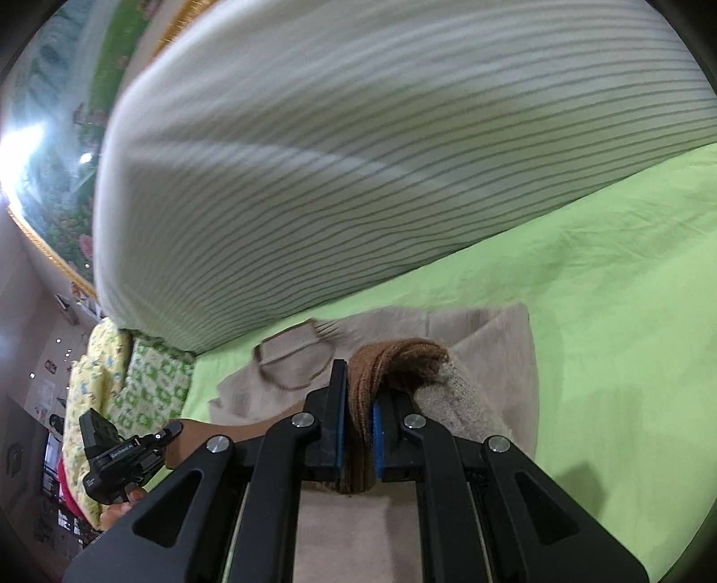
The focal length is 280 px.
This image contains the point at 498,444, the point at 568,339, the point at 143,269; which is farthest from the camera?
the point at 143,269

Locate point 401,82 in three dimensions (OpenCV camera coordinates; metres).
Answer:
(0.034, -0.159, 0.159)

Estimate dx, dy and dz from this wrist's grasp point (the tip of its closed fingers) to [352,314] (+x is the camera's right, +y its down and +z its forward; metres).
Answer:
(-0.004, -0.017, 0.171)

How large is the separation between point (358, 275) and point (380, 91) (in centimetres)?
19.2

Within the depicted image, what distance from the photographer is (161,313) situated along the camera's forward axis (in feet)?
1.338

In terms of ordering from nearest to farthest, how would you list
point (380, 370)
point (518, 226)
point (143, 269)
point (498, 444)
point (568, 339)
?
point (498, 444) < point (380, 370) < point (568, 339) < point (518, 226) < point (143, 269)

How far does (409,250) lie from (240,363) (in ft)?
1.082

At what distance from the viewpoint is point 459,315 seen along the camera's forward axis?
0.204 m

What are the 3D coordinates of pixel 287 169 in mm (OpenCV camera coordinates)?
(-60, -113, 223)

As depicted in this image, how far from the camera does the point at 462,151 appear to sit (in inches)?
7.74

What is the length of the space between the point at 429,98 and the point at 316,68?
88mm

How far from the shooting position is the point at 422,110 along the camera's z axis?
17.4 cm

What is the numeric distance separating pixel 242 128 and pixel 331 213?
4.59 inches

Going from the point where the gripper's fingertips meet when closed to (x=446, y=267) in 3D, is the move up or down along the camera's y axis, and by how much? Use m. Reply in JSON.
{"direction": "up", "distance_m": 0.064}

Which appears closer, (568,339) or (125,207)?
(568,339)

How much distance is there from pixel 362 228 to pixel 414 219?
0.168 feet

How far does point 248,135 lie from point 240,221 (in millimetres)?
96

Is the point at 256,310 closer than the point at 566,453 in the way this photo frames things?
No

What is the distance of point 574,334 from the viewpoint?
0.519 feet

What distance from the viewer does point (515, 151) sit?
186 millimetres

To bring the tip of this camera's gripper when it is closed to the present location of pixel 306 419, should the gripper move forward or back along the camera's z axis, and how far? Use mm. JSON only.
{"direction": "back", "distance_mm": 54}

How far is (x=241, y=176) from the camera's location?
22.6 centimetres

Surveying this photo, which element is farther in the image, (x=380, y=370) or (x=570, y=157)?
(x=570, y=157)

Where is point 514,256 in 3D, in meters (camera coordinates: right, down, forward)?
(0.143, -0.036, 0.217)

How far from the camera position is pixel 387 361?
9.7 cm

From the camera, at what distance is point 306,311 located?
0.355m

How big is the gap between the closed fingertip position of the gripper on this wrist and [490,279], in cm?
15.9
